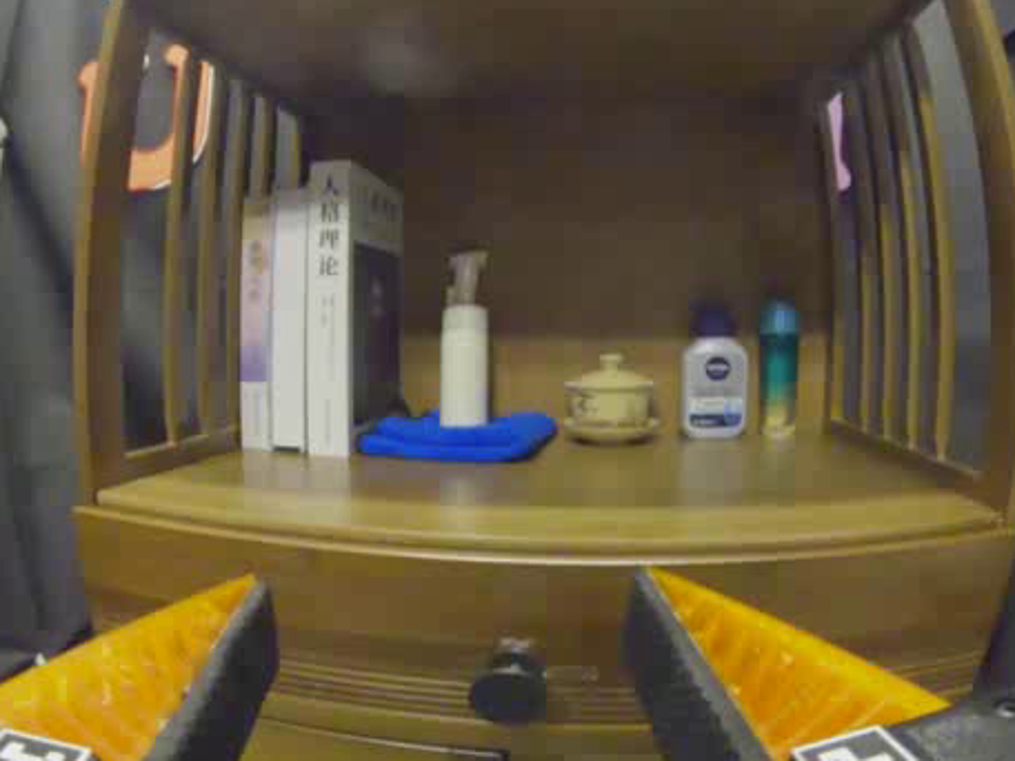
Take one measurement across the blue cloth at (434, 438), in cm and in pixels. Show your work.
True size ~ 15.1 cm
Opposite edges: (363, 438), (549, 438)
Size in pixels = 549 - 363 = 186 px
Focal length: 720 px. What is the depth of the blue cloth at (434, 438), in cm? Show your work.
Depth = focal length * true size / size in pixels = 720 * 15.1 / 186 = 58.5 cm
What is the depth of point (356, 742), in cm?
33.1
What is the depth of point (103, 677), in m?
0.09
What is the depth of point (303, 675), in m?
0.34
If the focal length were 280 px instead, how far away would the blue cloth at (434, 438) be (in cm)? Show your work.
Depth = focal length * true size / size in pixels = 280 * 15.1 / 186 = 22.7 cm
